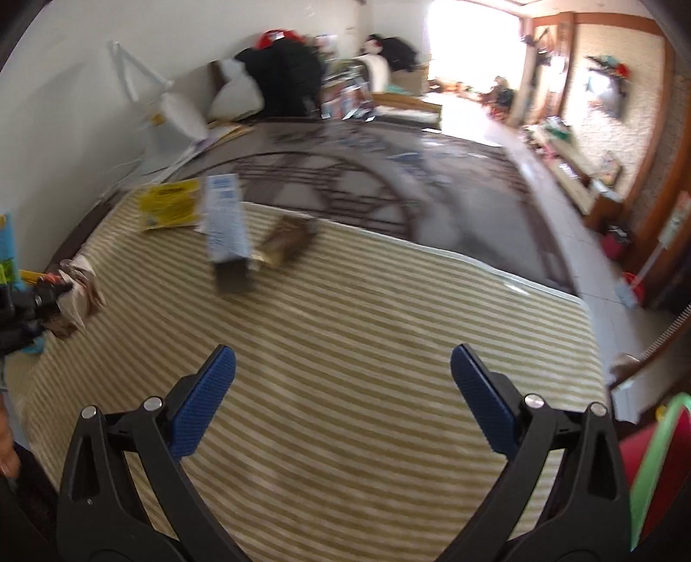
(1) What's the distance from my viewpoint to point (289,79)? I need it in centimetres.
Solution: That's 66.9 cm.
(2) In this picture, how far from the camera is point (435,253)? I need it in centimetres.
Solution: Somewhere near 27.9 cm.
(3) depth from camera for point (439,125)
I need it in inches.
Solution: Somewhere near 63.8 in.
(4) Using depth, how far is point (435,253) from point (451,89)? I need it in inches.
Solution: I get 205.3 in.
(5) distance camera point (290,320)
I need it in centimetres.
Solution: It's 22.4 cm away.
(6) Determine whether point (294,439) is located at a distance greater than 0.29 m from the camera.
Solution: No.
